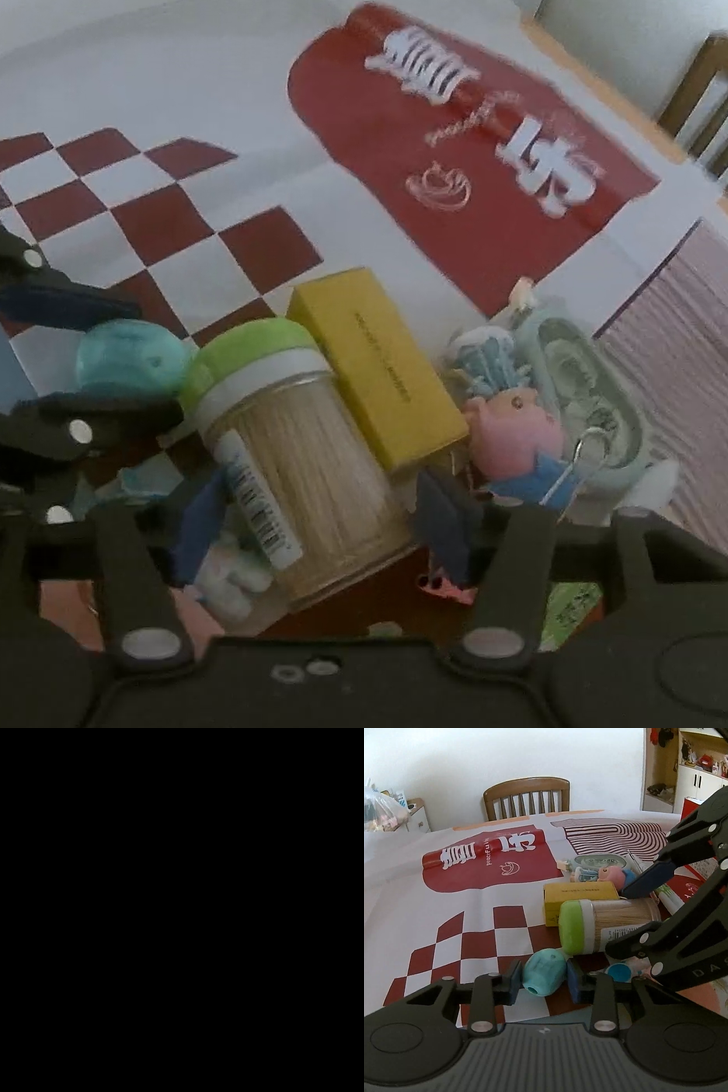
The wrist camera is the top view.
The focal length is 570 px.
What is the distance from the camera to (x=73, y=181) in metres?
0.223

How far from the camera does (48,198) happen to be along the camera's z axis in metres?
0.214

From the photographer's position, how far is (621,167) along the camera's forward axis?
1.097 ft

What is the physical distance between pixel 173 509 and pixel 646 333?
0.242m

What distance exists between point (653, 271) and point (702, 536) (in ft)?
0.466

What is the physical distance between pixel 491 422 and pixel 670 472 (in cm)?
8.7

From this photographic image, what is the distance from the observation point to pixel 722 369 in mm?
262

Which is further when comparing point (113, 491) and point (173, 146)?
point (173, 146)

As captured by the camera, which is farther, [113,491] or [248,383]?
[113,491]

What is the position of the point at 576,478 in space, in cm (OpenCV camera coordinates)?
(7.6, 4.1, 19.4)

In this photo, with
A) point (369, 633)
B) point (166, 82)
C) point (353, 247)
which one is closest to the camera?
point (369, 633)

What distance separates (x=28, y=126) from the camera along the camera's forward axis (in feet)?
0.780

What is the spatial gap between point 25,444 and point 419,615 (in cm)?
12.8

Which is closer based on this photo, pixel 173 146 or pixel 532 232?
pixel 173 146

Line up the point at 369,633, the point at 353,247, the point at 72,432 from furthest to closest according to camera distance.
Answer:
the point at 353,247
the point at 369,633
the point at 72,432

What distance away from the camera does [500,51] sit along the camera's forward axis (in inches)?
14.95

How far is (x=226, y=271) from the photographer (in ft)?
0.717

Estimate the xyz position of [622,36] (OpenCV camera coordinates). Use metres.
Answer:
(0.492, -0.597, 0.871)

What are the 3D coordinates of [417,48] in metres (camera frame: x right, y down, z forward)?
(0.036, -0.195, 0.321)

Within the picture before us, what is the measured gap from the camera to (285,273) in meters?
0.227

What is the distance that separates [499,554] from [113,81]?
0.303 m

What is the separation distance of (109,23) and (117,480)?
0.960 feet

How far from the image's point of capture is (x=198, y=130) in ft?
0.845
